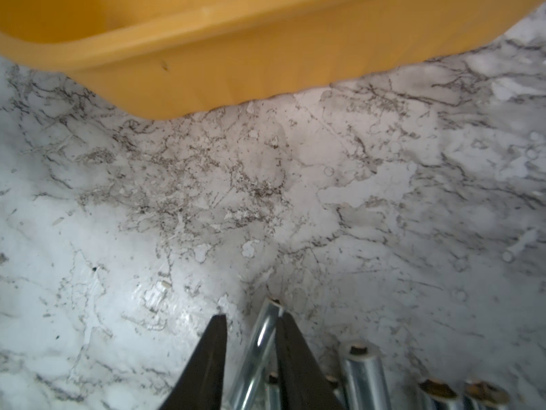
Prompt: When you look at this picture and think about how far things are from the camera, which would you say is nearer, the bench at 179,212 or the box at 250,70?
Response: the box

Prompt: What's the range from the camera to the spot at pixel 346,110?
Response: 4.9 inches

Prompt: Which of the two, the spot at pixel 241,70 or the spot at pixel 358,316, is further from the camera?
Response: the spot at pixel 358,316

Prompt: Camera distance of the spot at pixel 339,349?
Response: 4.2 inches

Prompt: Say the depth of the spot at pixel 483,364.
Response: 4.3 inches

